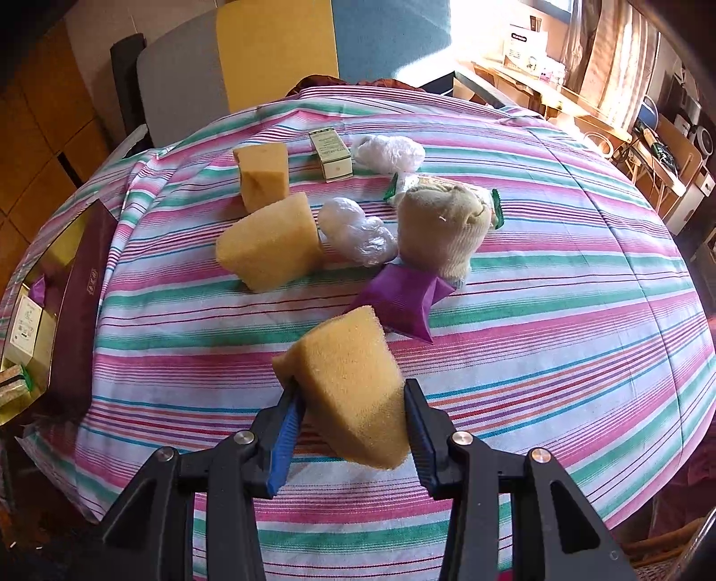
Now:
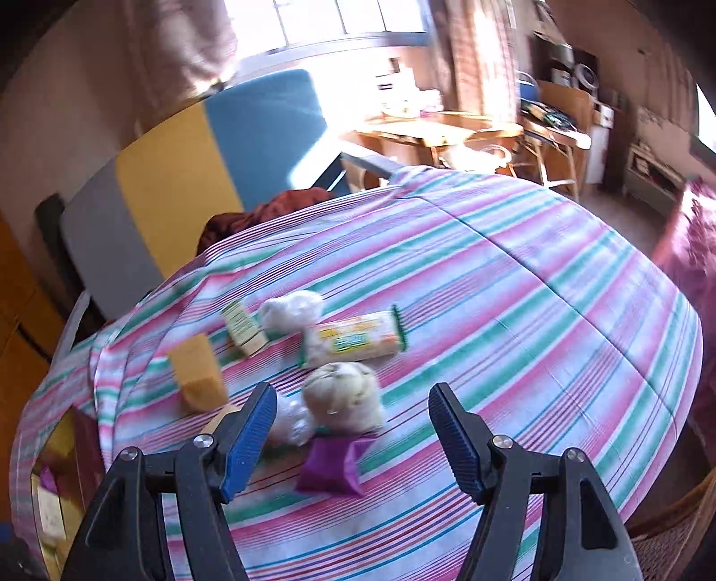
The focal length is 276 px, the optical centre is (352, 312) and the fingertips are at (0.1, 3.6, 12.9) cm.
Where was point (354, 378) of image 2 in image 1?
[474, 197]
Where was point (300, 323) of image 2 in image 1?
[395, 166]
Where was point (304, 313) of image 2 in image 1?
[404, 158]
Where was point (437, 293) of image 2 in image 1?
[533, 203]
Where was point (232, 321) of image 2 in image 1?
[320, 142]
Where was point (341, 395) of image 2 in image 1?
[460, 205]
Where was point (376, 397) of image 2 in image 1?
[483, 234]
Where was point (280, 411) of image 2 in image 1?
[357, 220]
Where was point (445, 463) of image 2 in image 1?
[516, 352]
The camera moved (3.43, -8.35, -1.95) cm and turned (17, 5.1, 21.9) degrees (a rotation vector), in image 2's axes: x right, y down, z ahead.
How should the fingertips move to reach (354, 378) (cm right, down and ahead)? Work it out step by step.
In image 1: (474, 197)
Lens distortion: too large to triangulate
Estimated depth ≈ 17.5 cm
Right of the camera = (x − centre x) × depth / focal length = (354 − 352) × 17.5 / 276 = 0.1 cm
Down from the camera = (y − centre y) × depth / focal length = (378 − 312) × 17.5 / 276 = 4.2 cm
From the fingertips = (right, down, depth) − fingertips = (0.1, 4.2, 17.5) − (0.1, 3.6, 12.9) = (0.0, 0.6, 4.6) cm
Between the fingers? no
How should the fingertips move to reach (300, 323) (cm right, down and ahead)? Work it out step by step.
In image 1: (395, 166)
Lens distortion: too large to triangulate
Estimated depth ≈ 30.0 cm
Right of the camera = (x − centre x) × depth / focal length = (300 − 352) × 30.0 / 276 = -5.7 cm
Down from the camera = (y − centre y) × depth / focal length = (323 − 312) × 30.0 / 276 = 1.2 cm
From the fingertips = (right, down, depth) − fingertips = (-5.7, 1.2, 30.0) − (0.1, 3.6, 12.9) = (-5.8, -2.4, 17.1) cm
Between the fingers? no
